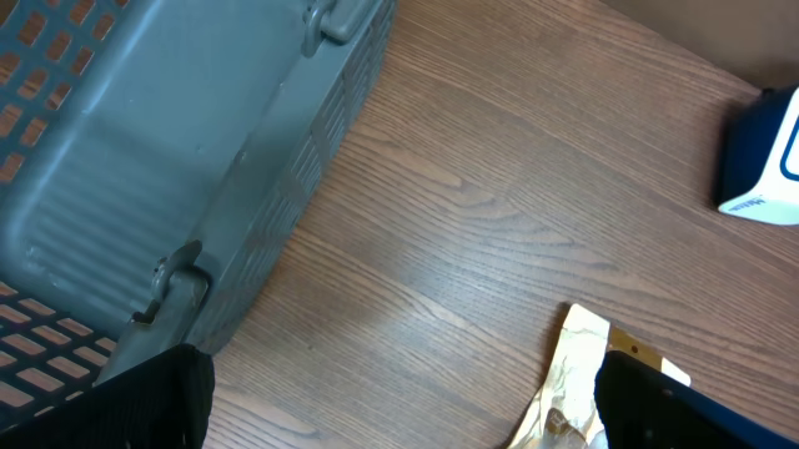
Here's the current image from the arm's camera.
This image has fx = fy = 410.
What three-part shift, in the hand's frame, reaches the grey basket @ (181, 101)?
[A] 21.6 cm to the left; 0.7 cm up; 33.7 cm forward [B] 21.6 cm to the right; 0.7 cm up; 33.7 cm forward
A
